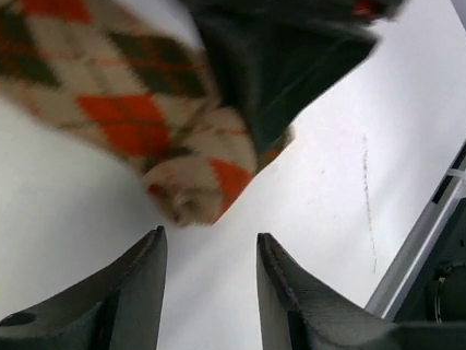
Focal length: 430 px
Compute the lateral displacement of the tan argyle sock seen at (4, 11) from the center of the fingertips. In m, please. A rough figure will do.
Probably 0.09 meters to the left.
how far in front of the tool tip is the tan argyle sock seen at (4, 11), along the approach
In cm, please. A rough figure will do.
9 centimeters or so.
